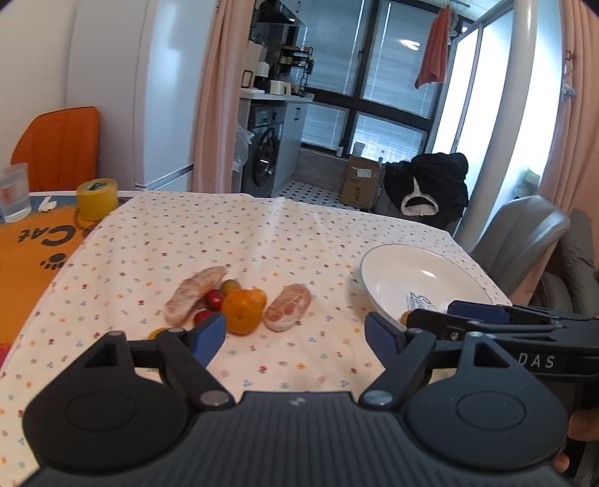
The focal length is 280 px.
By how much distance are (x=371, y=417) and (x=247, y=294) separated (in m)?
0.22

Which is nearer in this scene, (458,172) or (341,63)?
(458,172)

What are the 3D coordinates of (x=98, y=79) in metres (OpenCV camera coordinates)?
(-0.739, -0.635, 0.684)

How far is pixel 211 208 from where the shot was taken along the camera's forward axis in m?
0.49

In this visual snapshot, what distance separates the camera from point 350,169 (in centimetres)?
246.2

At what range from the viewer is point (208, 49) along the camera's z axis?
893mm

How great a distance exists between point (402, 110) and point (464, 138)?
1016 millimetres

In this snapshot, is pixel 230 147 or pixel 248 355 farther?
pixel 230 147

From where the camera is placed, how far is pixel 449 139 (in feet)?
6.11

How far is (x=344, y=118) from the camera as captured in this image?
8.551 feet

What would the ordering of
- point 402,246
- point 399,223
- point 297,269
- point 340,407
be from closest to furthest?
1. point 340,407
2. point 297,269
3. point 402,246
4. point 399,223

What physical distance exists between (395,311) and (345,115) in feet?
8.92

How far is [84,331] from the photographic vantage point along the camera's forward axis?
212mm

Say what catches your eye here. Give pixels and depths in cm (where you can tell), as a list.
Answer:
- orange mat [34,243]
- grey chair [523,239]: 88.4 cm
- yellow tape roll [97,198]: 37.3 cm

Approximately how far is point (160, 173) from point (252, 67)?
3.359ft

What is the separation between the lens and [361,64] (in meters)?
2.26

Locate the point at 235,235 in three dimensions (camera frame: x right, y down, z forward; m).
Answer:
(-0.095, -0.024, 0.421)

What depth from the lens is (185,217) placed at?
17.34 inches
